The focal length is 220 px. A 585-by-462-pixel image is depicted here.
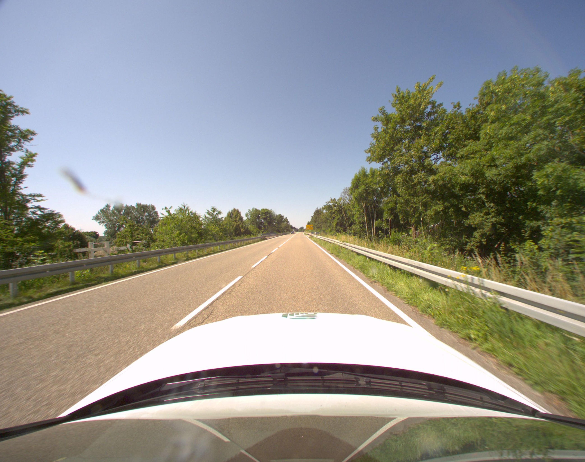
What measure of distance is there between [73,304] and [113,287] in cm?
159

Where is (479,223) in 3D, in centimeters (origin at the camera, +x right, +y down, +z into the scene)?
(899, -28, 1075)

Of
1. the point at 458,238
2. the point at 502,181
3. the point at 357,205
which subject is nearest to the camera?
the point at 502,181

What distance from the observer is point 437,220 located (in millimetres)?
17095

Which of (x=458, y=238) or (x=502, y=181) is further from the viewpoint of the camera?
(x=458, y=238)

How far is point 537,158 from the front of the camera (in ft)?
26.1

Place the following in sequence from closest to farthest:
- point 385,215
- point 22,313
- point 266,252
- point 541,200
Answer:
point 22,313, point 541,200, point 266,252, point 385,215

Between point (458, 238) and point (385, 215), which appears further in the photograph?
point (385, 215)

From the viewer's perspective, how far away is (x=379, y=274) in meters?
6.27

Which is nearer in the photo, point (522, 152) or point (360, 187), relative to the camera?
point (522, 152)

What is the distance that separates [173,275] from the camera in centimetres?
794

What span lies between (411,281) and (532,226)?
807 cm

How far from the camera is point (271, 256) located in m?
12.8

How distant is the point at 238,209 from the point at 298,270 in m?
63.0

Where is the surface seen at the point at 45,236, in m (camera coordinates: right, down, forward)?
(-14.70, 0.37, 12.82)

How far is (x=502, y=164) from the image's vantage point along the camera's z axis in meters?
9.40

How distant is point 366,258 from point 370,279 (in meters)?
2.59

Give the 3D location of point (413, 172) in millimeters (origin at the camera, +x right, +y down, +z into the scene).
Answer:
(7089, -3452, 13292)

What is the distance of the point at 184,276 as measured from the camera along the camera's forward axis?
7.62m

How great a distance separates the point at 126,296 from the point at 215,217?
28.0m

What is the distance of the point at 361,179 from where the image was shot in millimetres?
22805

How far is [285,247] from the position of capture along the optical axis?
2045 centimetres

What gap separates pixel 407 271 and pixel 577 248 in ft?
9.58
